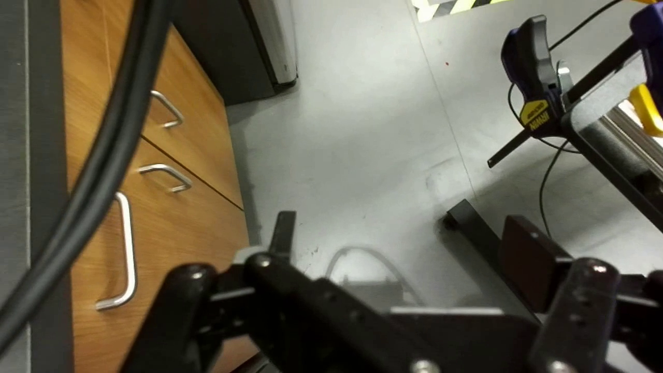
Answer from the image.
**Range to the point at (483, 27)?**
130.2 cm

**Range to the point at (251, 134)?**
126.6 cm

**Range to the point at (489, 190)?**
115.5 cm

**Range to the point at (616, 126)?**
31.1 cm

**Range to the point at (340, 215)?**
116.9 cm

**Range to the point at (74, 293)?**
29.4 cm

